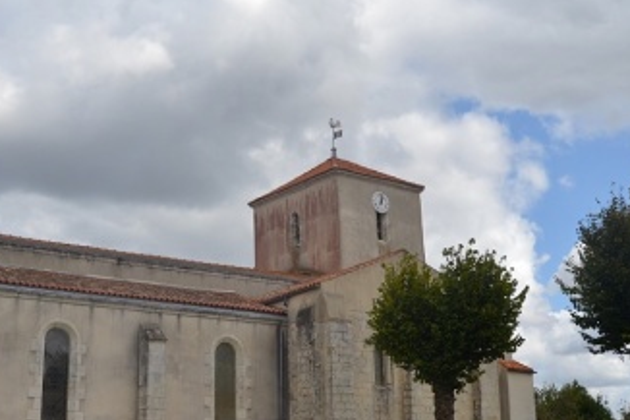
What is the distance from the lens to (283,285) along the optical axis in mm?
36398

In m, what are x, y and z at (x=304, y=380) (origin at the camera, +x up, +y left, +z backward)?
(-5.69, 0.37, -29.96)

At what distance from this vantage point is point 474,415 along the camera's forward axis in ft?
109

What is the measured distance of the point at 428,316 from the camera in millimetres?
26733

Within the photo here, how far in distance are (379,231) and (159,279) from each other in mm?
10763

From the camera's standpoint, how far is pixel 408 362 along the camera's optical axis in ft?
89.2

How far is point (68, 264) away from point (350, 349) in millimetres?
10364

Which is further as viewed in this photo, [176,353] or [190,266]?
[190,266]

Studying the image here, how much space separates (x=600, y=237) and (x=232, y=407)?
12564 mm

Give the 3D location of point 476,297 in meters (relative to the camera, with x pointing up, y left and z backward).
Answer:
(-2.54, -4.65, -26.71)

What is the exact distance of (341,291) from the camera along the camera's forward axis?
30.5 meters

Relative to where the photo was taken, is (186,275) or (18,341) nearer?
(18,341)

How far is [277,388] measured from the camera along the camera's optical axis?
3051 cm

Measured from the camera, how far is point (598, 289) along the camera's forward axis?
81.3 ft

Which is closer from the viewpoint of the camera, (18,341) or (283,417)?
(18,341)

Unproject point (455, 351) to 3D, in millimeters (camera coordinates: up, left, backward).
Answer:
(-4084, -4001, -26412)

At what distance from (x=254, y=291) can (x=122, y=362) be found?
31.1 feet

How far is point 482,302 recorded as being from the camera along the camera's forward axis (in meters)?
26.8

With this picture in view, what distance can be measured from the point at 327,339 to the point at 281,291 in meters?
3.91

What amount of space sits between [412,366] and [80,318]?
10.2 m

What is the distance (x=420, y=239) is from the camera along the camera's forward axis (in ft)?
133
